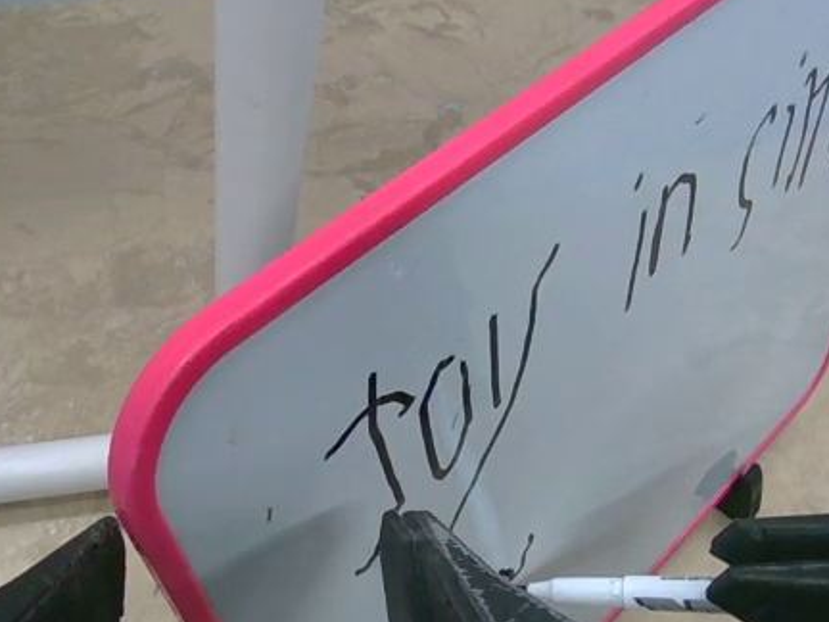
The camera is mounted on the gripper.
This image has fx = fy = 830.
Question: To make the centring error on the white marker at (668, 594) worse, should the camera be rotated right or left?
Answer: Left.

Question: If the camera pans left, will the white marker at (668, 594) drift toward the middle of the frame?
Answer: No.

